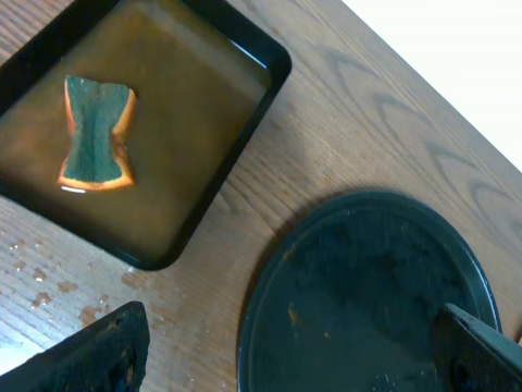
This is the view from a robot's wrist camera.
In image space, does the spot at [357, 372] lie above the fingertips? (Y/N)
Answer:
N
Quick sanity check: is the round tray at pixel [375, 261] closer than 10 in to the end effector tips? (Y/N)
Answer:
N
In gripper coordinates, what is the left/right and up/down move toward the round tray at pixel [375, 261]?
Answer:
right by 4.0 in; down by 7.2 in
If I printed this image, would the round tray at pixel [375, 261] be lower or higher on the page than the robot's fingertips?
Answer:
higher
